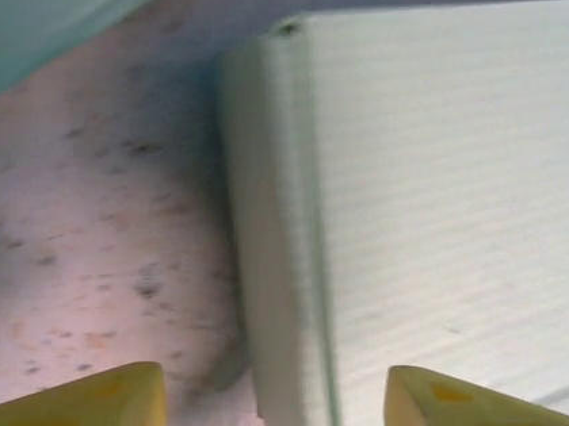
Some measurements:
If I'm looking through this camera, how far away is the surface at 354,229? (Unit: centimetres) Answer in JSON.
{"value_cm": 11.1}
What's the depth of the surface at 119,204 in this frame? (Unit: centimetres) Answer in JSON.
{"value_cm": 12.3}
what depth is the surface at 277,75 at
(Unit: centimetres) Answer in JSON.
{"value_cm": 10.1}
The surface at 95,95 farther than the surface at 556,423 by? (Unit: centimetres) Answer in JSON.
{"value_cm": 4.6}
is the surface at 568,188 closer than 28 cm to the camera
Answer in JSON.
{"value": true}
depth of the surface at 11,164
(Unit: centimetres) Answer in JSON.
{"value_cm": 10.4}
